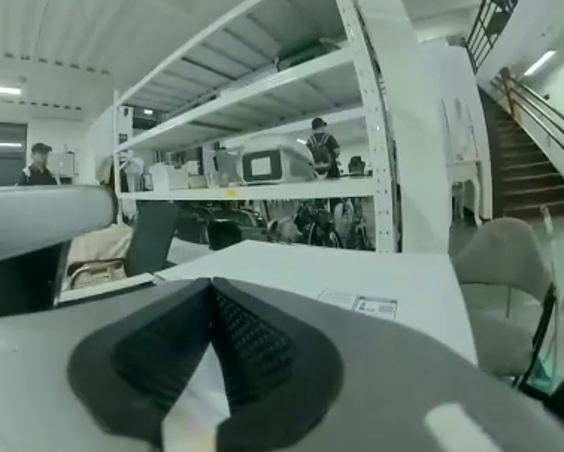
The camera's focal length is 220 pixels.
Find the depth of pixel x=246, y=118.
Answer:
1.23 meters.
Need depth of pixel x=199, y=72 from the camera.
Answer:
1.21 meters.
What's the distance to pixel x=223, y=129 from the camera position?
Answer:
1.37 meters.
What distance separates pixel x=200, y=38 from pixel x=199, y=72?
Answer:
0.41 meters.
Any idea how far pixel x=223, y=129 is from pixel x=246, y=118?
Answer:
0.24 meters.
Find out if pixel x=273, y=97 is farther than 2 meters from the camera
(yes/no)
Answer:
No.
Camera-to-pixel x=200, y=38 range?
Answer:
0.83 meters.
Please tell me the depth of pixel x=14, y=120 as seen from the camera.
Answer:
1.98 meters.
